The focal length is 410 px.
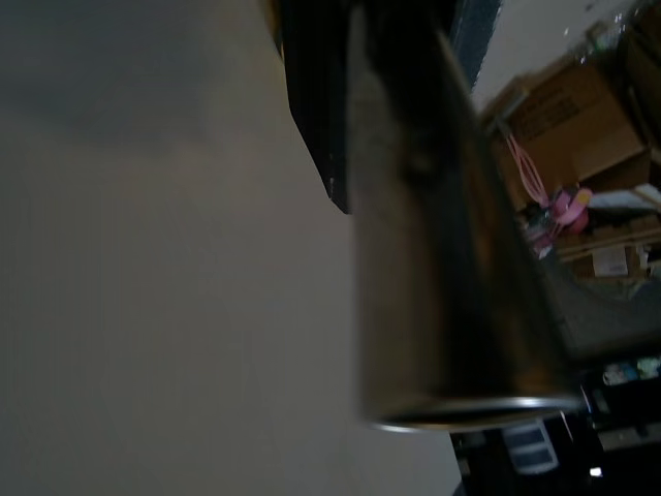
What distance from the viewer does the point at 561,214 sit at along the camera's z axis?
104.0 cm

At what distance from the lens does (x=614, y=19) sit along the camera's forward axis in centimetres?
98.2

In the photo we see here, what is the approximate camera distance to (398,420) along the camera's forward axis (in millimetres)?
48

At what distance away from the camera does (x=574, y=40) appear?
1016 mm

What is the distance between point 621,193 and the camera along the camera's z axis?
1.003m

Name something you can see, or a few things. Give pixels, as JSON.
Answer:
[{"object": "pole", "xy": [433, 238]}]

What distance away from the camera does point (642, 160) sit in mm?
958
